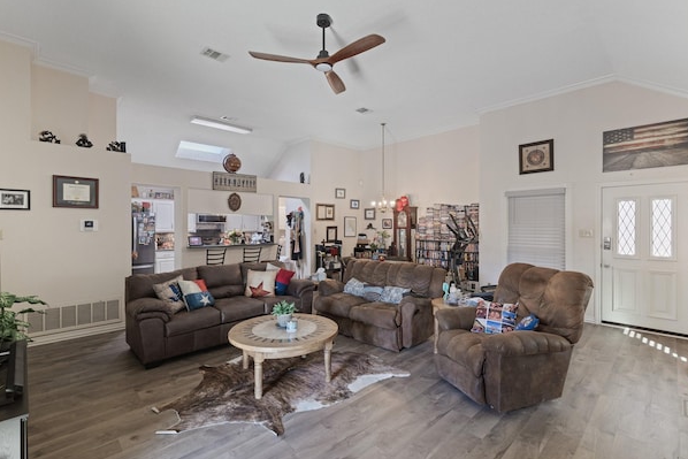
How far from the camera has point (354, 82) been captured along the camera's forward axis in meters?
4.97

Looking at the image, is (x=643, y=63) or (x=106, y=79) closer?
(x=643, y=63)

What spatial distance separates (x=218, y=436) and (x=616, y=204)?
576 cm

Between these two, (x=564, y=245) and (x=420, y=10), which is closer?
(x=420, y=10)

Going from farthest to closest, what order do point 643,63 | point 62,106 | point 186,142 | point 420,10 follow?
point 186,142
point 62,106
point 643,63
point 420,10

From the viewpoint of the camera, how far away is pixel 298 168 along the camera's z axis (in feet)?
27.5

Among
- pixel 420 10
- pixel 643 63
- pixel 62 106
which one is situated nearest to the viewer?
pixel 420 10

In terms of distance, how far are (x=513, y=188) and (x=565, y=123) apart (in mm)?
1220

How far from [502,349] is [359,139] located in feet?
22.0

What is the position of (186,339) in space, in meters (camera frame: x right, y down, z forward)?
(-1.78, 1.26, 3.65)

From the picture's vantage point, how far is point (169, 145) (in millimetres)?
7814

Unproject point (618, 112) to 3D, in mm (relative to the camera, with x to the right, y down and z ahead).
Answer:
(3953, -1687, 4610)

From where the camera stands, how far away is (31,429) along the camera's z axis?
2.35 meters

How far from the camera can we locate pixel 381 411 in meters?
2.62

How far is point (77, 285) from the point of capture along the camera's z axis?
4481 millimetres

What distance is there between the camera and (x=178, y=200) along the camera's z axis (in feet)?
20.2

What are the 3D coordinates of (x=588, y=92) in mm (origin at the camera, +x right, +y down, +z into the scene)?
(3701, -2068, 4851)

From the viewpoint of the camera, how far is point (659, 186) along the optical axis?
14.2 ft

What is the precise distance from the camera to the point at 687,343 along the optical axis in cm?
400

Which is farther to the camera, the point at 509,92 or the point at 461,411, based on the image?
the point at 509,92

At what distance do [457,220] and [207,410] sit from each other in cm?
580

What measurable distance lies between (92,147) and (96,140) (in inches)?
24.5

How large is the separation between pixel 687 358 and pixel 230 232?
7.88 metres
